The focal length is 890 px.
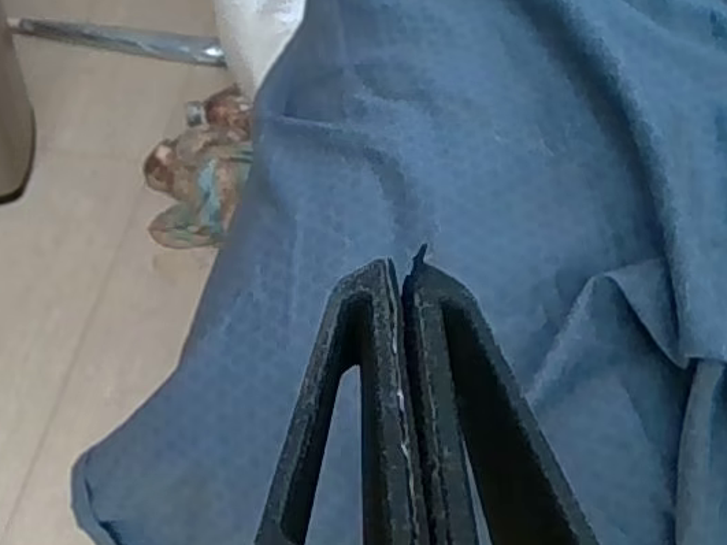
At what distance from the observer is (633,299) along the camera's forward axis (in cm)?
30.6

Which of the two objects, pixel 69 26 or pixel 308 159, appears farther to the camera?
pixel 69 26

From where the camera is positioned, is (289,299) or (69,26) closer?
(289,299)

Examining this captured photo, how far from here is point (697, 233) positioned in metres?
0.324

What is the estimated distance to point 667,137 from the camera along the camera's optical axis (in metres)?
0.351

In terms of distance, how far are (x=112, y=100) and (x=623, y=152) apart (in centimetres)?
129.7

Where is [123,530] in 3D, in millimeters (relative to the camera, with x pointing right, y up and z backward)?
(-112, -120, -402)

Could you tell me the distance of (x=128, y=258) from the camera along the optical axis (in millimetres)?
1253

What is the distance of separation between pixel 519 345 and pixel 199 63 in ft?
4.497

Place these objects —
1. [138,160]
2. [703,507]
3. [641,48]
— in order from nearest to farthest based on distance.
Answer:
1. [703,507]
2. [641,48]
3. [138,160]

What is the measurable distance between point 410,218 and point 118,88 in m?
1.306

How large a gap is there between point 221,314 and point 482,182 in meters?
0.117

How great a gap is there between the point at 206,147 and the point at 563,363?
1091 millimetres

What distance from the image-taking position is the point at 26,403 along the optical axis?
107.7 cm

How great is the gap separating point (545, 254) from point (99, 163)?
3.886 ft

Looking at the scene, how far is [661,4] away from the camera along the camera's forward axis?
1.384 ft

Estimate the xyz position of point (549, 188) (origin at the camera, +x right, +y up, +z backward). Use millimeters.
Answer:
(70, 32, -345)

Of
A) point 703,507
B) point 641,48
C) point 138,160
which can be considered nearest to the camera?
point 703,507

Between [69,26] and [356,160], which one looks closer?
[356,160]

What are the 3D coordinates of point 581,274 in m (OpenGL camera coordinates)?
(0.077, -0.001, -0.322)

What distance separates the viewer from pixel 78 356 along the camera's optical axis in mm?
1127

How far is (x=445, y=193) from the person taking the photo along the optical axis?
349 mm

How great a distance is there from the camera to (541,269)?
0.325 m
